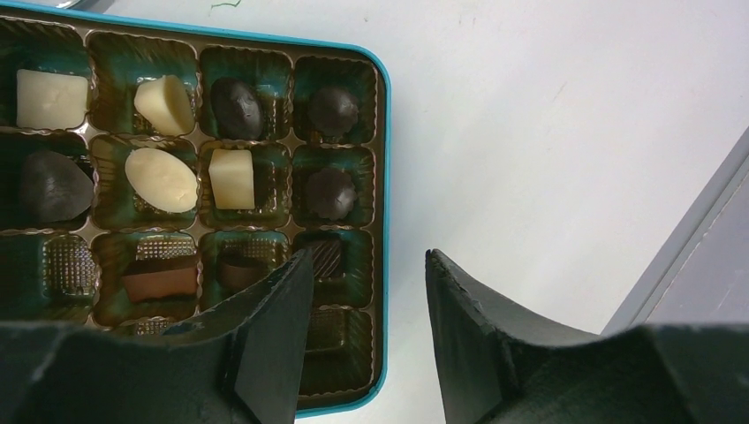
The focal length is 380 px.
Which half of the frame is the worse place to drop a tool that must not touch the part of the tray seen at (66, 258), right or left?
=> left
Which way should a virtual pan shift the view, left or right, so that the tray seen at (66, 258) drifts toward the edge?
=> right
